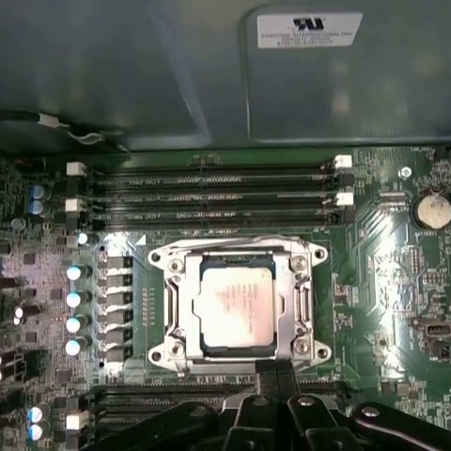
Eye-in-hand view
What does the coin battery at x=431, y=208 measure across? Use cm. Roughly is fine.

Something like 2 centimeters.

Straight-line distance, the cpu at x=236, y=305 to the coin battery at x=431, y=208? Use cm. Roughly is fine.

About 12 centimeters.

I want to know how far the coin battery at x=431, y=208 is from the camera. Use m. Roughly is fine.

It's 0.21 meters away.

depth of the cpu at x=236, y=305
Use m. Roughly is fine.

It's 0.20 meters away.

